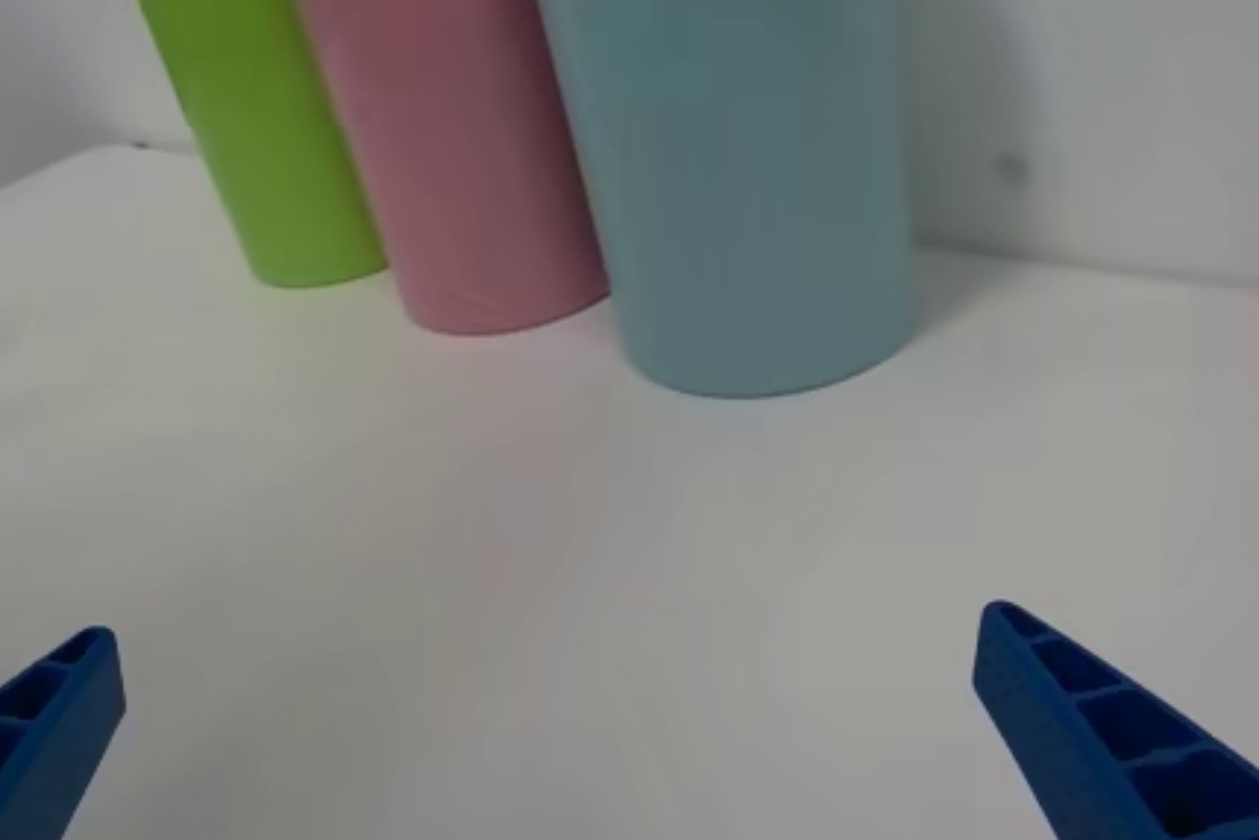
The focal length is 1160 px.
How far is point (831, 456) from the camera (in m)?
0.487
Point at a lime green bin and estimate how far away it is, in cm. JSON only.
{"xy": [224, 24], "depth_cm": 67.4}
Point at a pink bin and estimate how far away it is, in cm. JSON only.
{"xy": [429, 36], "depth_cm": 56.1}
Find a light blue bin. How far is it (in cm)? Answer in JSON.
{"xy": [729, 69], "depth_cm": 45.4}
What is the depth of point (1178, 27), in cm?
49.2
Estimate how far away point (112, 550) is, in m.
0.545
